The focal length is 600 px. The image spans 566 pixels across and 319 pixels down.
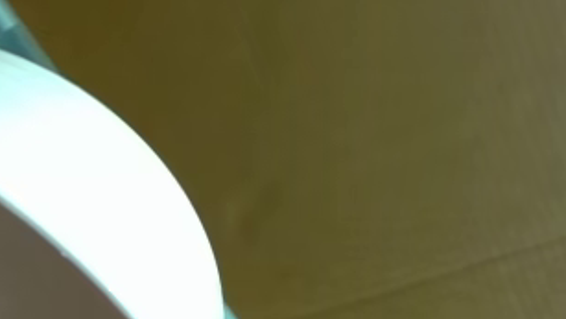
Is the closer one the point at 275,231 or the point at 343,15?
the point at 343,15

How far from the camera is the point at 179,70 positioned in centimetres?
39.0

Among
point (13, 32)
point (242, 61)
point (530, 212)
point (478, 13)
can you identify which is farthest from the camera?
point (530, 212)

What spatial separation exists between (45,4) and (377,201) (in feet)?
0.845

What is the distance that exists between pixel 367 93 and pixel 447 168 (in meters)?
0.074

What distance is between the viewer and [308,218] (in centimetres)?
43.2

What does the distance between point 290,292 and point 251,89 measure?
0.168m

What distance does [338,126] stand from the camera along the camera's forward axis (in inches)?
15.63

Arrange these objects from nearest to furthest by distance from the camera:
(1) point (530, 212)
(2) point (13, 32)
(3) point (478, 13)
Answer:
(2) point (13, 32) → (3) point (478, 13) → (1) point (530, 212)

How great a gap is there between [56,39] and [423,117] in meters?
0.244

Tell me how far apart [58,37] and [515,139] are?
11.84 inches

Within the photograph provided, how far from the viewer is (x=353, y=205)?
0.423 metres

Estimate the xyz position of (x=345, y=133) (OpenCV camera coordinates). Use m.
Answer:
(0.040, -0.017, 0.399)

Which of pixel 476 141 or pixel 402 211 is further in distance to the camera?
pixel 402 211

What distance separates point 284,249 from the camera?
0.447 meters

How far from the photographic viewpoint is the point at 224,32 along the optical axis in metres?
0.376

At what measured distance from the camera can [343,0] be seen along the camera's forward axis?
36.0 cm

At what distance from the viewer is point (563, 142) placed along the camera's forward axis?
38.6cm

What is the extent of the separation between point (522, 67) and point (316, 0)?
127mm

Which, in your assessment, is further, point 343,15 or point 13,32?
point 343,15

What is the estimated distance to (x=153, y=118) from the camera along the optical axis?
40.8 cm

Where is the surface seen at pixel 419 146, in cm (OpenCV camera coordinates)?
(8.7, -0.8, 39.8)

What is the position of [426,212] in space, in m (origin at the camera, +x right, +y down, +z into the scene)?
(0.097, 0.037, 0.420)
